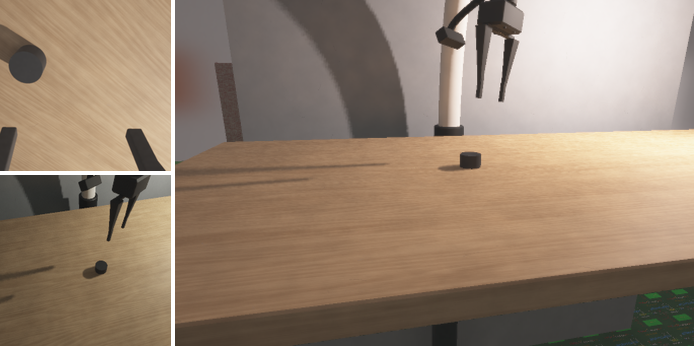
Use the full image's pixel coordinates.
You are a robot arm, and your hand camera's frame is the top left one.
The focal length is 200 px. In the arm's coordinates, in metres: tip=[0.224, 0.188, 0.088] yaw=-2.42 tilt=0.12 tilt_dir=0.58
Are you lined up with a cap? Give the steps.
Cap: at (27, 64)
Spot straight below the gripper: (78, 63)
Gap right in the image ≈ -0.054 m
Gap up in the image ≈ 0.006 m
Image right, in the arm's axes = (cos(yaw), sin(yaw)) = (cos(-2.42), sin(-2.42)) = (-0.751, -0.661)
Image up, in the arm's axes = (-sin(yaw), cos(yaw)) = (0.661, -0.751)
Move = gap right × image right + gap up × image up = -0.054 × (-0.751, -0.661) + 0.006 × (0.661, -0.751) = (0.045, 0.031) m
Target = tip + move = (0.224, 0.188) + (0.045, 0.031) = (0.269, 0.219) m
Length of the move = √(0.045² + 0.031²) = 0.055 m
Lined up (within 0.02 m)? 0.055 ≥ 0.02, so no
